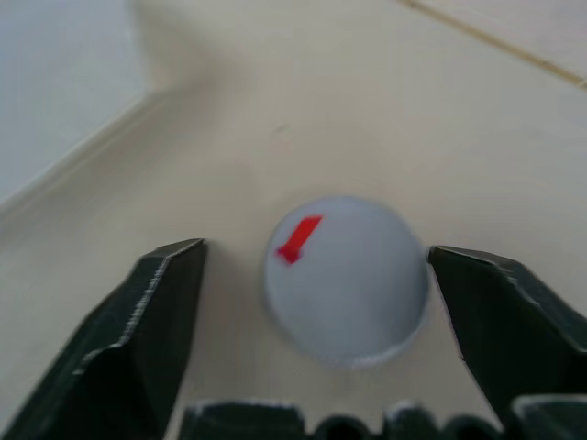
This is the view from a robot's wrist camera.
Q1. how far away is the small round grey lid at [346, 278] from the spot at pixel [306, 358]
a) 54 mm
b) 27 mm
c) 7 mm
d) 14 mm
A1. b

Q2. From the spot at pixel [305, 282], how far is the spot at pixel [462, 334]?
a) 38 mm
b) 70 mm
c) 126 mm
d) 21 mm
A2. a

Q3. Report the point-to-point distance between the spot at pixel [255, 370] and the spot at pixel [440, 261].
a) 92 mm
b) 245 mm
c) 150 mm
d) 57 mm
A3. d

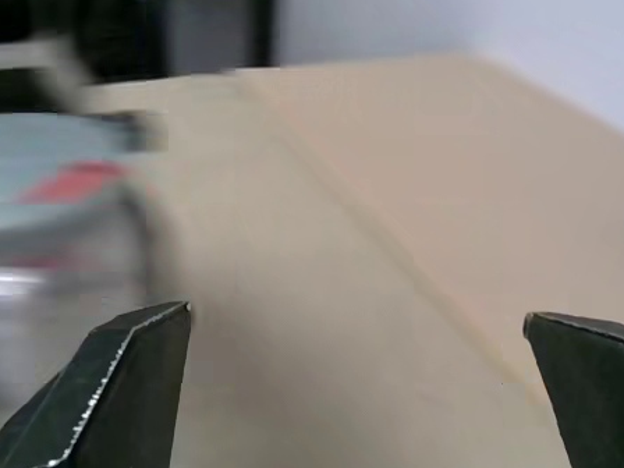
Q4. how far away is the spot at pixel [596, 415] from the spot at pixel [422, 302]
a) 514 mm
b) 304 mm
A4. b

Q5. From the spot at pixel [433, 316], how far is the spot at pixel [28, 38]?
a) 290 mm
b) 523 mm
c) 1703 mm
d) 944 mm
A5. a

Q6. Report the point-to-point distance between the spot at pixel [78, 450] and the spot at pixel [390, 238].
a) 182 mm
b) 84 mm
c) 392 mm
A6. c

